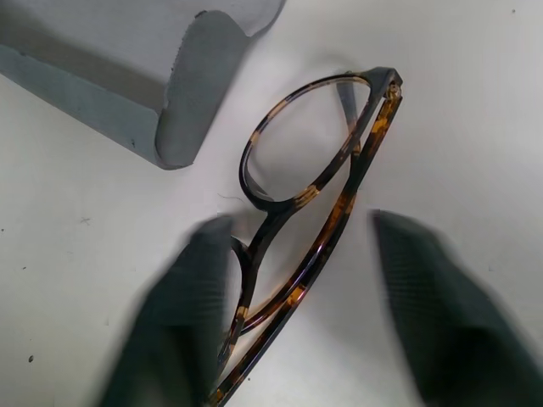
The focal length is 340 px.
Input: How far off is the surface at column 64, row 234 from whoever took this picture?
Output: 147 millimetres
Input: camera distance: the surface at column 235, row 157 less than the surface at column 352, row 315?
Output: nope
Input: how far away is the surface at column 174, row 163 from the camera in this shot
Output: 120 millimetres
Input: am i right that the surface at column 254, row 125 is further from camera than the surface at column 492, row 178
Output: yep
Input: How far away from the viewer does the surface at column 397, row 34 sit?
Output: 122 millimetres
